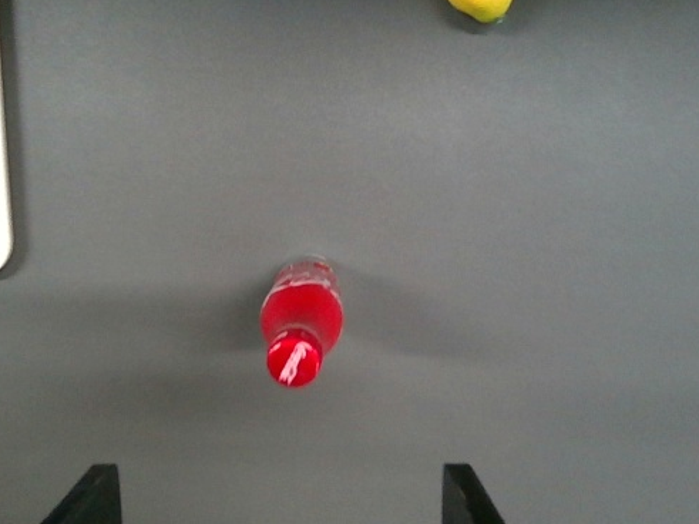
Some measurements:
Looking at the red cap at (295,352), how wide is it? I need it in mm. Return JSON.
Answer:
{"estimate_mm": 27}
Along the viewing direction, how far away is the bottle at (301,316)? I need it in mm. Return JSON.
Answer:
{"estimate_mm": 298}
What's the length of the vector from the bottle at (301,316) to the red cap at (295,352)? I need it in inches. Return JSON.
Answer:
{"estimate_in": 1.3}
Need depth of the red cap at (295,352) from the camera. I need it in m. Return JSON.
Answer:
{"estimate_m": 0.268}
